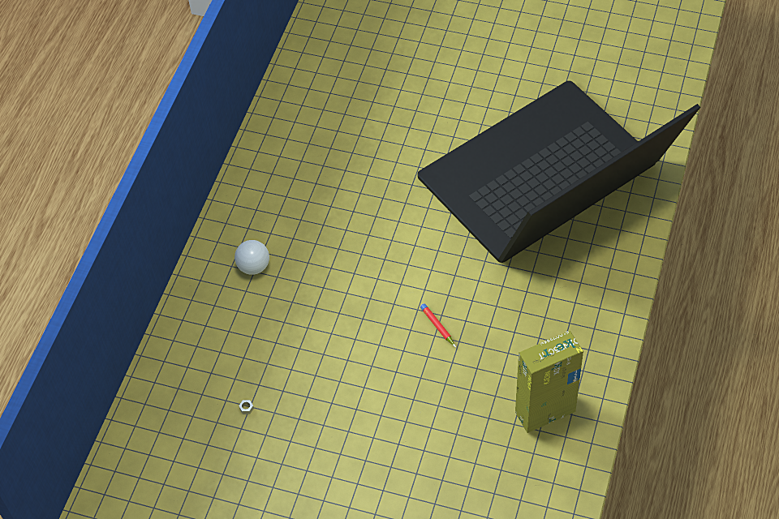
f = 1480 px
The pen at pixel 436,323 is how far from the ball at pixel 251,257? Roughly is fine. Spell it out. Thirty-two centimetres.
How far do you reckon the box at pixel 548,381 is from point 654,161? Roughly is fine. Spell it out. Fifty-four centimetres.
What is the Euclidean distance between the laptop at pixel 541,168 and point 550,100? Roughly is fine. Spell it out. Fifteen centimetres.
